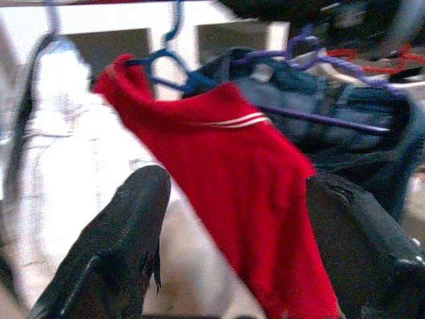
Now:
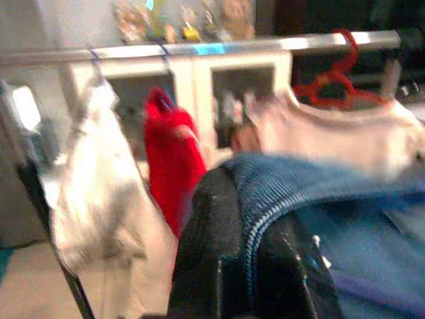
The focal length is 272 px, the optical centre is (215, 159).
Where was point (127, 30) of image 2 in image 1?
out of view
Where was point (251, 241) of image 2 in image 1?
moved
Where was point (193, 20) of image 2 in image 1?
out of view
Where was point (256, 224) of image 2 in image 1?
moved
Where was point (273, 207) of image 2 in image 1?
moved
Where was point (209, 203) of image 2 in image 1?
on the gripper
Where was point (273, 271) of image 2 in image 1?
on the gripper
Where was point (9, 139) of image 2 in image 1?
out of view
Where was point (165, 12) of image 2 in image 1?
out of view
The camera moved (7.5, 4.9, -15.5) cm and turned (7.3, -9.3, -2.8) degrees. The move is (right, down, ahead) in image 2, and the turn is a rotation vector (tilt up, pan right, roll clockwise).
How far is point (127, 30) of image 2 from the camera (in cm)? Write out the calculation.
Same point in image 1: out of view, so can't triangulate
Depth by eye ≈ 100.5 cm
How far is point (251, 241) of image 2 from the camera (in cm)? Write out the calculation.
Same point in image 1: it moved, so can't triangulate
Depth by eye ≈ 6.2 cm
